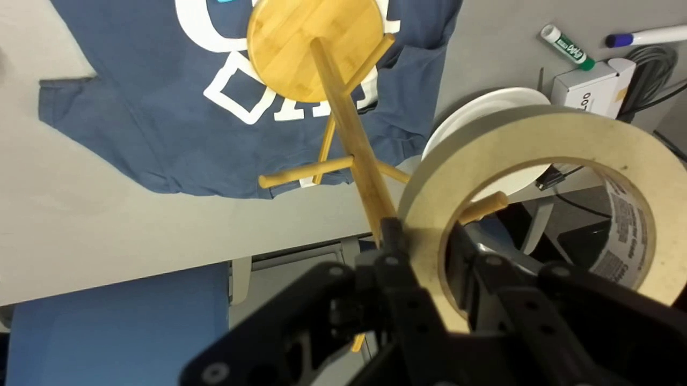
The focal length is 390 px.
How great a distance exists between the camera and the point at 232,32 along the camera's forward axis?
0.45m

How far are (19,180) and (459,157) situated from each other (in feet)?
2.01

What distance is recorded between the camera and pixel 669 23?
1.893 feet

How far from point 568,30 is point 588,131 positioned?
50.3 centimetres

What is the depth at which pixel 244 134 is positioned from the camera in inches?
21.85

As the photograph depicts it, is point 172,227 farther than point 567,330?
Yes

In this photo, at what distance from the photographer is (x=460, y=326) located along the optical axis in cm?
16.6

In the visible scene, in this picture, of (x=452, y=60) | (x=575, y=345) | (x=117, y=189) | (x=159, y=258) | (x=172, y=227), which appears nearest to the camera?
(x=575, y=345)

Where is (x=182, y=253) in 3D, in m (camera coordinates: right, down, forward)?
(-0.297, 0.109, 0.719)

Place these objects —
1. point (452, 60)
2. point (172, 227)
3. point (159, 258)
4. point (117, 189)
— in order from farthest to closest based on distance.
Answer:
point (159, 258)
point (172, 227)
point (117, 189)
point (452, 60)

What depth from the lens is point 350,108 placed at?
0.37 meters

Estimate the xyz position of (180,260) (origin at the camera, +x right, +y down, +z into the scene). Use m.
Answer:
(-0.307, 0.126, 0.735)

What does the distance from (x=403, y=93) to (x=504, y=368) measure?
495 mm

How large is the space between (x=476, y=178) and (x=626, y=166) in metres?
0.05

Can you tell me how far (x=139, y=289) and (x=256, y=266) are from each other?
3.437 ft

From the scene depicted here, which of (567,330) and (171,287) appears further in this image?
(171,287)

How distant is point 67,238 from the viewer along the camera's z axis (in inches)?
24.70

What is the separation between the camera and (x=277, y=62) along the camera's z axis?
47.5 cm

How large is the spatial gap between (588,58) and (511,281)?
0.58 metres

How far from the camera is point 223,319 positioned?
94.0 centimetres

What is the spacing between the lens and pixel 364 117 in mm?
564

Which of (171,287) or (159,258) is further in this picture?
(171,287)

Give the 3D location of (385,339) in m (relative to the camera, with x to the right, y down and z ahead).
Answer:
(0.011, 0.039, 0.107)
